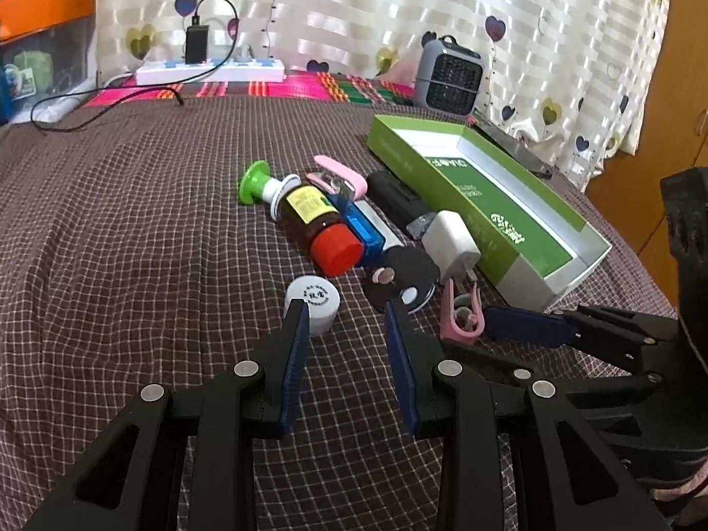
Input: As a shutter curtain closes across the frame starting from the left, which is hidden last, the grey heater or the power strip?
A. the grey heater
B. the power strip
Output: A
Input: Going left to right through the image, is the grey heater the first of the grey heater and the red cap near (337, 249) you would count?
A. no
B. yes
Output: A
Input: Which is horizontally closer to the image's right edge, the power strip or the white bottle cap near (317, 291)?
A. the white bottle cap
B. the power strip
Output: A
Input: From a fixed spot the same distance from both, which of the red cap near (337, 249) or the grey heater would need more zoom to fill the frame?
A. the red cap
B. the grey heater
Output: A
Input: Suppose you trimmed away the right half of the picture. Would most of the green box near (539, 247) remain?
A. no
B. yes
Output: A
